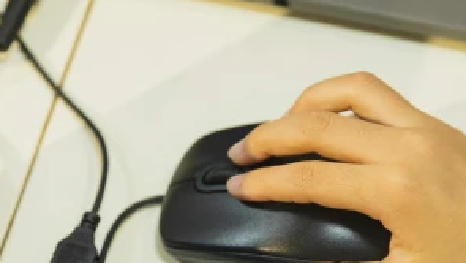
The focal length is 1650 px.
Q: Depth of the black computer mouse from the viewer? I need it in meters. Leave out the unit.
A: 0.610
